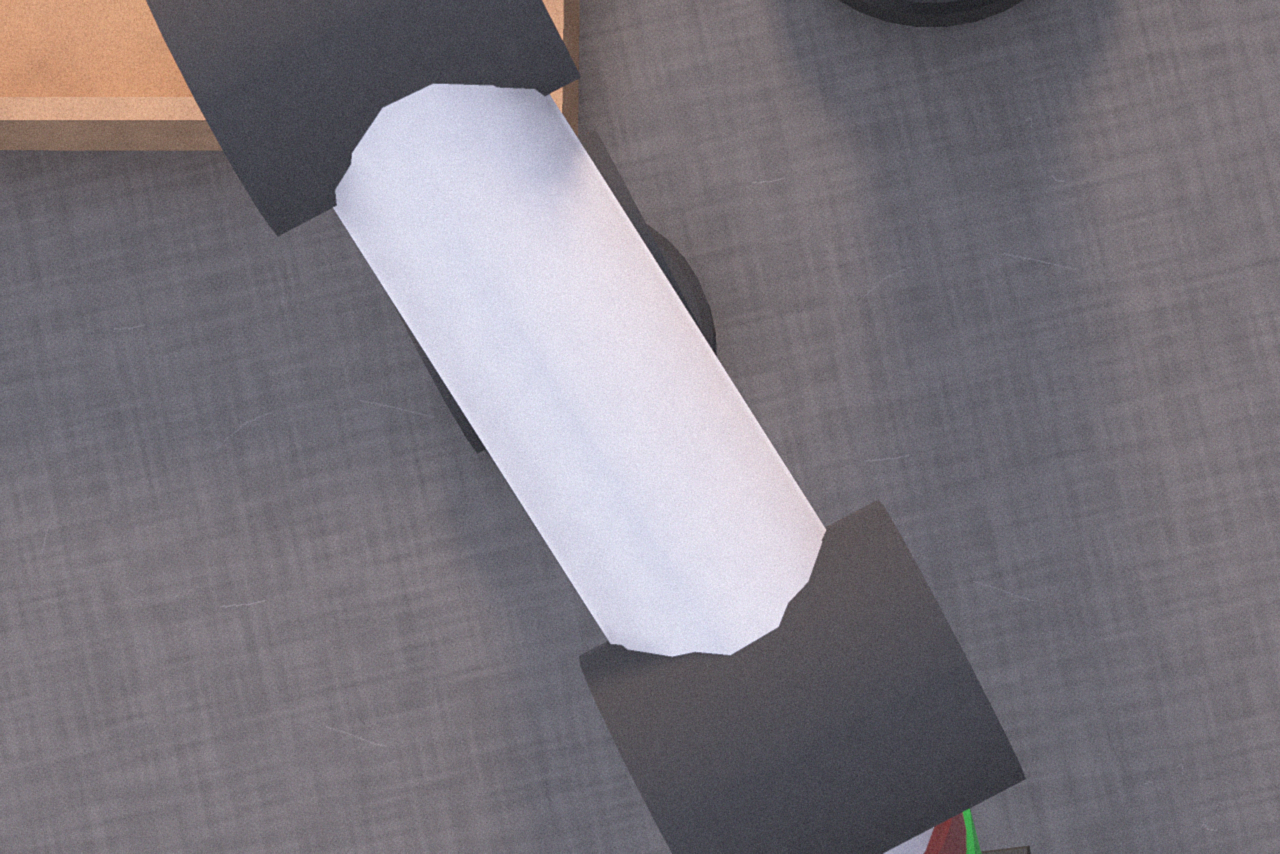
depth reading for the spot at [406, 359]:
1.75 meters
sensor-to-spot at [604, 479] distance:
1.13 meters
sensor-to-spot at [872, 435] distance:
1.73 meters
